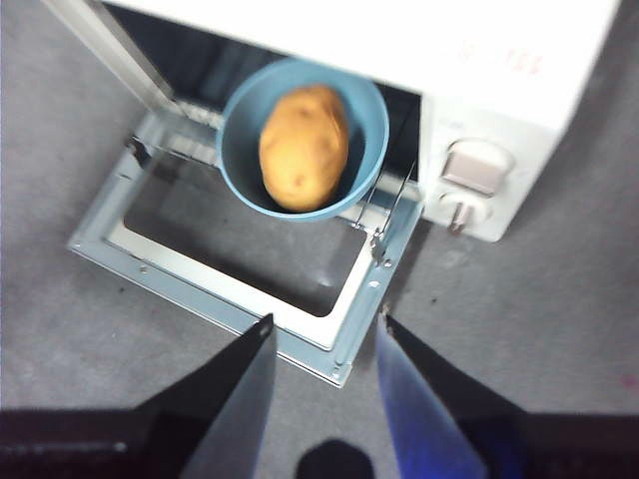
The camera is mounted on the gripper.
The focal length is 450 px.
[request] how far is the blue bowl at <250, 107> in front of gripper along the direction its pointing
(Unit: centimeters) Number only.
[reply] 22.5
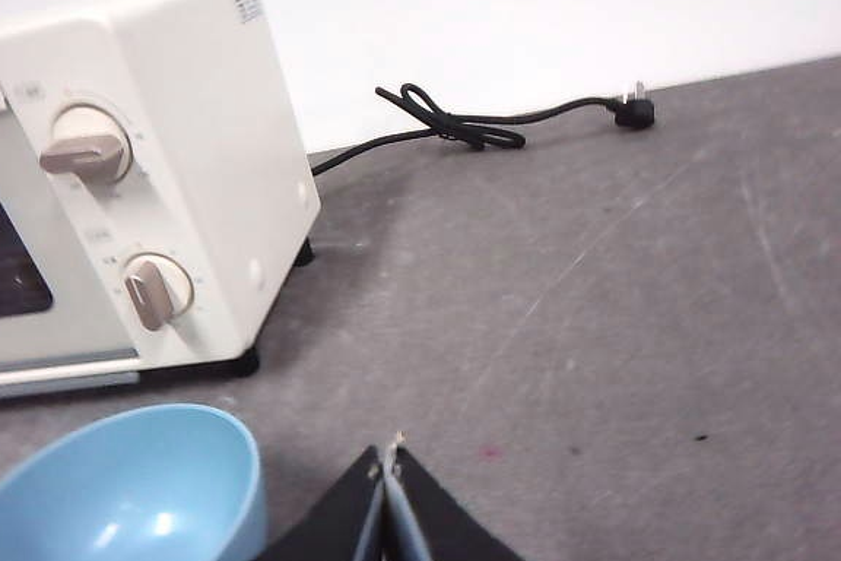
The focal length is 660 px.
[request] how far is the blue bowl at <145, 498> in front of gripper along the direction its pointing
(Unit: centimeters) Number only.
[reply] 13.8
